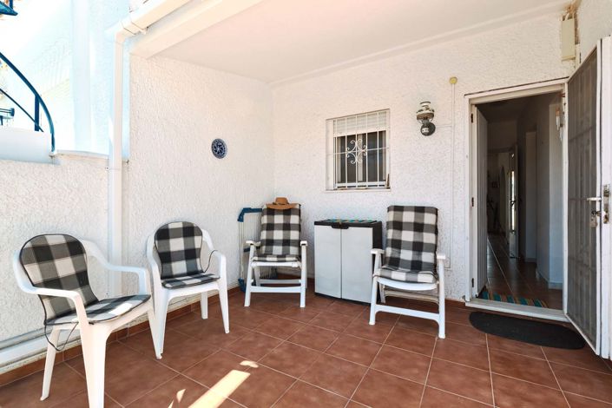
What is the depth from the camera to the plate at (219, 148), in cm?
285.5
